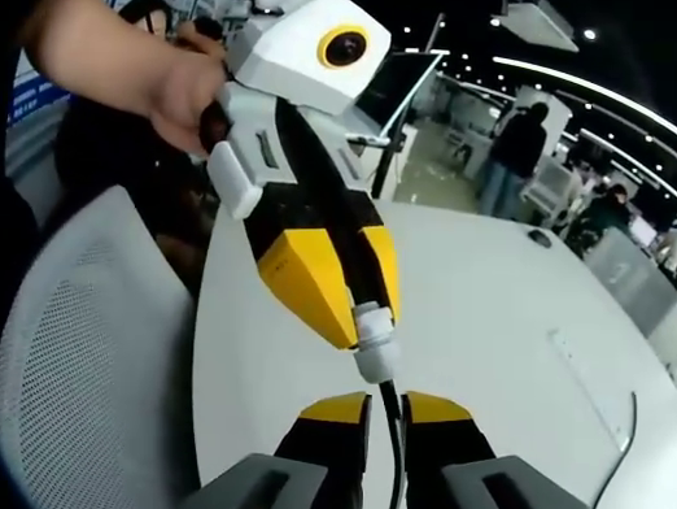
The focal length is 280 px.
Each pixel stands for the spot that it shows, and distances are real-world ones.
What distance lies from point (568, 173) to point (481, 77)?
143.51 inches

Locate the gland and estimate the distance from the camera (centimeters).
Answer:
(374, 334), 10.2 centimeters

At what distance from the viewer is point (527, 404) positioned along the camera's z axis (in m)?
0.270

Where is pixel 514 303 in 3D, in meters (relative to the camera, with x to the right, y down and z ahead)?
(0.340, 0.095, 0.451)

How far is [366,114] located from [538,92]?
5355mm

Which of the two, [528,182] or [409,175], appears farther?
[409,175]

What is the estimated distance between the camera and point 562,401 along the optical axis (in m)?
0.273

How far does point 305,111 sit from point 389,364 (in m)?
0.143

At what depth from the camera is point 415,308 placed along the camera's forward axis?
15.33 inches

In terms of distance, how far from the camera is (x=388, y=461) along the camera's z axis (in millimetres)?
207

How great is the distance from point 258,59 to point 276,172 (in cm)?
5.8

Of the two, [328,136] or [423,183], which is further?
[423,183]

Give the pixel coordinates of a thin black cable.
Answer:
[397,446]

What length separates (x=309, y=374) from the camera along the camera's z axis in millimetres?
274

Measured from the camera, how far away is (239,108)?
111 mm

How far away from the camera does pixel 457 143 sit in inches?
159.51

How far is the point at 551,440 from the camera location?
21.9 cm

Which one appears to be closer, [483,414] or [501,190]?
[483,414]

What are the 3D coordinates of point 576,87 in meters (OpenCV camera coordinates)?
(3.896, -2.951, 2.666)
